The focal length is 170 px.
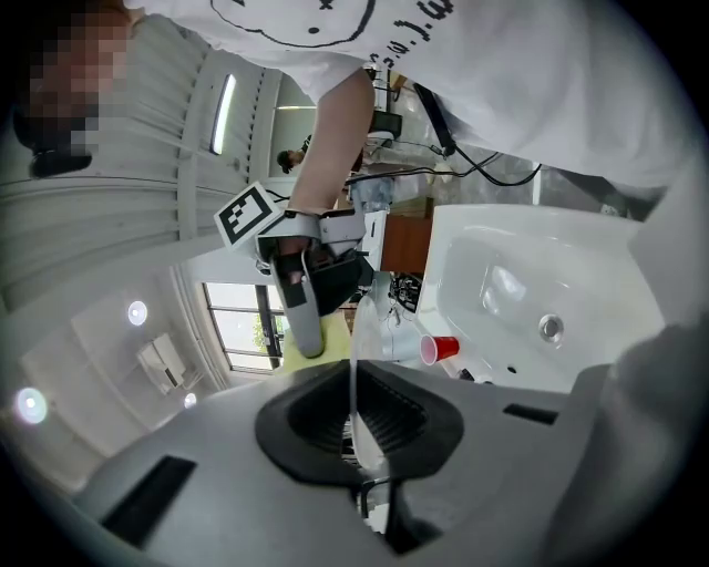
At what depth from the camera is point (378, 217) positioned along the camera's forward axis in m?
1.15

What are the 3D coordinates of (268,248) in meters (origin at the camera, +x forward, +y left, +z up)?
(0.149, 0.080, 0.030)

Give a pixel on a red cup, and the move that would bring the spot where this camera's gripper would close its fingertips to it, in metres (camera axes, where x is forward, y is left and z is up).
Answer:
(442,349), offset (0.231, -0.200, -0.106)

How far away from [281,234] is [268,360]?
6080mm

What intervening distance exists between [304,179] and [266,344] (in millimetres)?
5549

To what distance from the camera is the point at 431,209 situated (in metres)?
1.61

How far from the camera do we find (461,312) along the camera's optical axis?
1.275 feet

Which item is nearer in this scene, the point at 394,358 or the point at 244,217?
the point at 244,217

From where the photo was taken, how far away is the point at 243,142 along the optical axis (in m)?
2.36

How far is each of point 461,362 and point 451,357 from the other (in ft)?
0.12

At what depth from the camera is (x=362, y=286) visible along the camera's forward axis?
130.29 inches

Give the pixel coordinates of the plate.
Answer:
[355,356]

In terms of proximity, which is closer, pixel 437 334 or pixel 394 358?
pixel 437 334

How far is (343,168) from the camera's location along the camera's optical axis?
193 millimetres

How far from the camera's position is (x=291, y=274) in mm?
155

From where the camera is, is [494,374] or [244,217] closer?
[244,217]

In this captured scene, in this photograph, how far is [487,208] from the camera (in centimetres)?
28.6

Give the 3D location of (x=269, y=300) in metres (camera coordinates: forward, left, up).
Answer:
(4.227, 2.212, -0.552)

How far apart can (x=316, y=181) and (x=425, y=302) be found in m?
0.48
